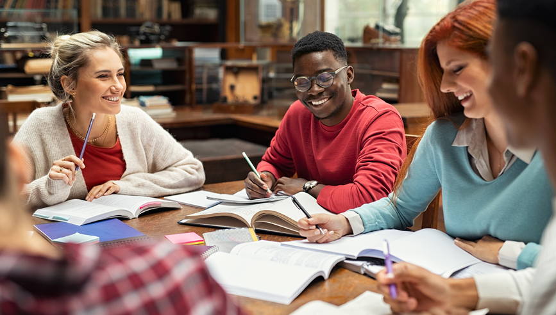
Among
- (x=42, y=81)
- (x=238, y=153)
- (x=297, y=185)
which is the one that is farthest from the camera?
(x=42, y=81)

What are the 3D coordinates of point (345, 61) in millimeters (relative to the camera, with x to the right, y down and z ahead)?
(263, -377, 1998)

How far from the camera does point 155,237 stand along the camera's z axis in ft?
4.91

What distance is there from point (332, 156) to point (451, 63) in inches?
31.2

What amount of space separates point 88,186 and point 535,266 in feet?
5.22

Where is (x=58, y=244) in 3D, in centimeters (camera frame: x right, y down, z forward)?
(-62, 25, 144)

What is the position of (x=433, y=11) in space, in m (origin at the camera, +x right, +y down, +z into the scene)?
(1.22, -1.14, 4.00)

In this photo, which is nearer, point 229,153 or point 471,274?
point 471,274

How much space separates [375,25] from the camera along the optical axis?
13.8 ft

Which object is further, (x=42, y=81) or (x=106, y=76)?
(x=42, y=81)

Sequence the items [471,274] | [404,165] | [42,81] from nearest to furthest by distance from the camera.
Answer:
1. [471,274]
2. [404,165]
3. [42,81]

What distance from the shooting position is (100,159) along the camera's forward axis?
6.79ft

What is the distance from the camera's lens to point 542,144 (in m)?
0.70

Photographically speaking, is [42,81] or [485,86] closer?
[485,86]

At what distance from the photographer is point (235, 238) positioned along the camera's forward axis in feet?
4.70

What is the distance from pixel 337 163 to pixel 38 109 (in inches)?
48.1

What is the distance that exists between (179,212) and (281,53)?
3.11 m

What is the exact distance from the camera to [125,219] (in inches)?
66.6

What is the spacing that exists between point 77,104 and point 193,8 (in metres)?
4.53

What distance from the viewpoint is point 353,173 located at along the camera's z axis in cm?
193

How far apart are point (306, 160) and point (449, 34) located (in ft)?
3.15

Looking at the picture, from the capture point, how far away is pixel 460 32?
47.0 inches

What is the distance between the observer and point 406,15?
4.09 m
